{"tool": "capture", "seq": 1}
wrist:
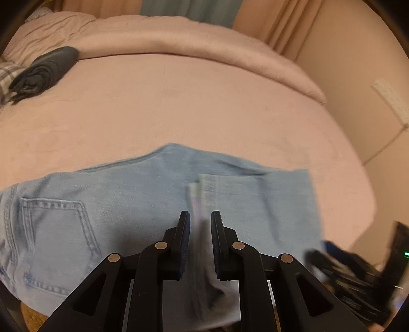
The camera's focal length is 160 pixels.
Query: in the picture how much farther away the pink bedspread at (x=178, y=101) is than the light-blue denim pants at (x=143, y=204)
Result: roughly 13cm
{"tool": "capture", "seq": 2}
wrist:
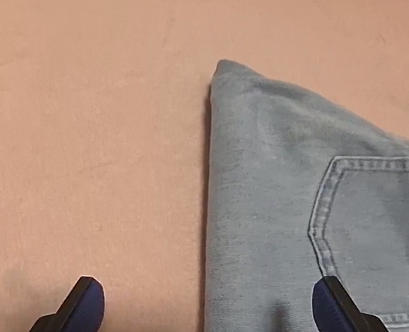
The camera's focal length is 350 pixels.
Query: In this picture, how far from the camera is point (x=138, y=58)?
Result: roughly 25cm
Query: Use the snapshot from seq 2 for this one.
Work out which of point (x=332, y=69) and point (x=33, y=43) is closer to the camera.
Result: point (x=33, y=43)
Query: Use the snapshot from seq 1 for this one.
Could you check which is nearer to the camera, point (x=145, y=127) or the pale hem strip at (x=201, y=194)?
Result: the pale hem strip at (x=201, y=194)
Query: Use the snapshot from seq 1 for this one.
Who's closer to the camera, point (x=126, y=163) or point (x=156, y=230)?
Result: point (x=156, y=230)
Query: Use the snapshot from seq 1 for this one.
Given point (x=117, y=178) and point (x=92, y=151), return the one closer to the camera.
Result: point (x=117, y=178)
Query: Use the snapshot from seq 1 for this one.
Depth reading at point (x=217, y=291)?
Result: roughly 11cm
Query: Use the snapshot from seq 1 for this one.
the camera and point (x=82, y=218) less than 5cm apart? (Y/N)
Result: N
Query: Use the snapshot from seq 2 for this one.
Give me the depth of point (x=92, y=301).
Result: roughly 10cm
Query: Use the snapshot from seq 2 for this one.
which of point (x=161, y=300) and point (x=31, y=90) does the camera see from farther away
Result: point (x=31, y=90)
